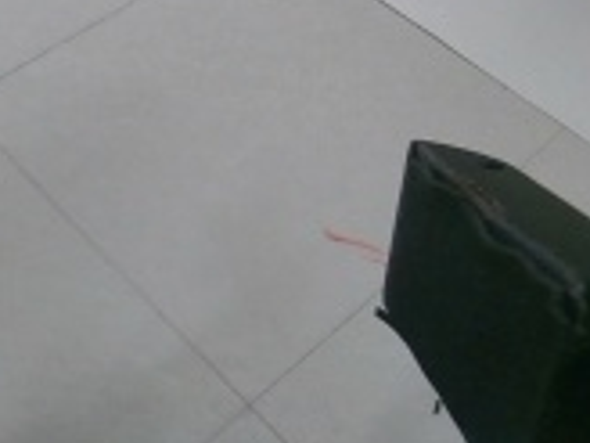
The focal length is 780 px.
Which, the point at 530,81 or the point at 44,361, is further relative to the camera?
the point at 530,81

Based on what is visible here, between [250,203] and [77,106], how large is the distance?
0.045 m

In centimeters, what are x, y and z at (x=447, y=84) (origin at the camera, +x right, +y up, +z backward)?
(3.3, 3.1, -19.3)

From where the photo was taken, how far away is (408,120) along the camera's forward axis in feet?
0.605

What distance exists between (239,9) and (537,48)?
0.071 metres

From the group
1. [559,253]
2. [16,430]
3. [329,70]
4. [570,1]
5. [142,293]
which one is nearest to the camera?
[559,253]

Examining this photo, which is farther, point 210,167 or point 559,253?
point 210,167

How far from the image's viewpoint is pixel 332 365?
0.147 meters

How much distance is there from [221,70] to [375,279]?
61mm

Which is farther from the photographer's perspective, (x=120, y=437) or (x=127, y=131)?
(x=127, y=131)

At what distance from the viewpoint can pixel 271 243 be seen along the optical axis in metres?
0.160

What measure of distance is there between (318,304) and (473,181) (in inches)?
2.38

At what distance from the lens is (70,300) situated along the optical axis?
0.470 feet

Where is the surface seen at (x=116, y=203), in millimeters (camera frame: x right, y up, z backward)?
(-37, 4, -157)

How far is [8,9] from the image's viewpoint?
0.599 ft

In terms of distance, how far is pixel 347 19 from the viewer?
0.655ft

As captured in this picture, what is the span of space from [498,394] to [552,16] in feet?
0.477

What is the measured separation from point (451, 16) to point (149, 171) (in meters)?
0.089

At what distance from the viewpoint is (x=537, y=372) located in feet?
0.274

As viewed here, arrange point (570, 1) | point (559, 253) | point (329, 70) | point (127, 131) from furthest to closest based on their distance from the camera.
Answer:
point (570, 1) > point (329, 70) > point (127, 131) > point (559, 253)

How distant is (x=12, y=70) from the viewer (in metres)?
0.172

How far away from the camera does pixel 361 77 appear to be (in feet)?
0.622

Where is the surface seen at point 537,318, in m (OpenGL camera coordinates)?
(0.023, -0.010, -0.083)
